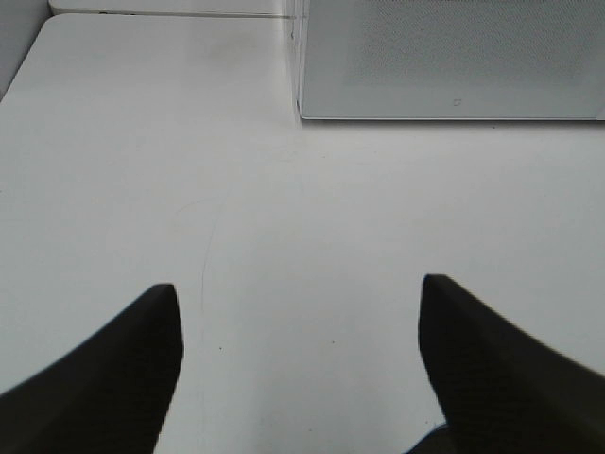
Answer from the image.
**Question:** Camera distance of the spot at pixel column 153, row 305? In cm, please. Just the number.
**Answer:** 10.3

**Question:** Tell me the distance between the white microwave at column 454, row 56 and the spot at pixel column 415, row 67. In cm, please. Just the number.
**Answer:** 3.8

**Question:** how far is it the spot at pixel column 19, row 283 to the spot at pixel column 491, row 234
In cm, please. Just the number.
**Answer:** 42.1

**Question:** Give me the direct distance from the spot at pixel column 442, row 39 to the spot at pixel column 153, row 305. In cm, please. Just the number.
**Answer:** 43.0

